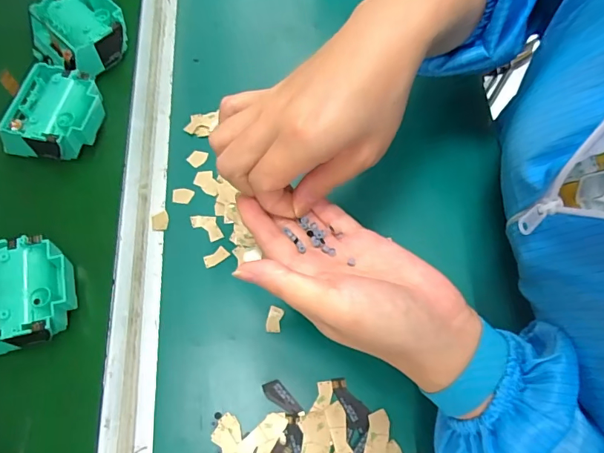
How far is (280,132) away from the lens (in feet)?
0.858

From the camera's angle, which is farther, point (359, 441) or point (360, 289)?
point (359, 441)

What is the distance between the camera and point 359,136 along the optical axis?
0.262 meters

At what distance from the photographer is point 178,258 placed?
358 mm

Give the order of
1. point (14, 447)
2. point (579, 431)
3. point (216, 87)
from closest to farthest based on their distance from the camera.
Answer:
point (579, 431) → point (14, 447) → point (216, 87)

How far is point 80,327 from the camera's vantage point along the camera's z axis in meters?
0.344

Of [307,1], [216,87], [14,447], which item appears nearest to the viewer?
[14,447]

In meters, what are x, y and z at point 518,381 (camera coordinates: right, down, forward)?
(0.119, 0.086, 0.245)

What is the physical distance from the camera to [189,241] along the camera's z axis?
363 millimetres

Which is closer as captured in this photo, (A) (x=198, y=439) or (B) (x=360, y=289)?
(B) (x=360, y=289)

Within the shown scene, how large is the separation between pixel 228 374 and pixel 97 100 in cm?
25.6

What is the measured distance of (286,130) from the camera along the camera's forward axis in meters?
0.259

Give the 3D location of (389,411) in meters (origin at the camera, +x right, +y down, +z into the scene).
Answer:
(0.062, 0.132, 0.312)

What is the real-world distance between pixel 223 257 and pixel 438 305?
0.586 ft

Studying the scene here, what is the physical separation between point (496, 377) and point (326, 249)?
0.403 ft

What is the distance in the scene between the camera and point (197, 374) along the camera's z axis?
12.40 inches

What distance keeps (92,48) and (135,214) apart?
162mm

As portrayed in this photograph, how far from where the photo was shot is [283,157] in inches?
10.23

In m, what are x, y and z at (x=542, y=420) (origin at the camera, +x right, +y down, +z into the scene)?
(0.123, 0.100, 0.228)

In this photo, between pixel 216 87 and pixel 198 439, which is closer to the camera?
pixel 198 439

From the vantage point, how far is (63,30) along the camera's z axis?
40.5 centimetres

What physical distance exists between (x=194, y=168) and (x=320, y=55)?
16.3cm

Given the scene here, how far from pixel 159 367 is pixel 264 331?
0.081 meters
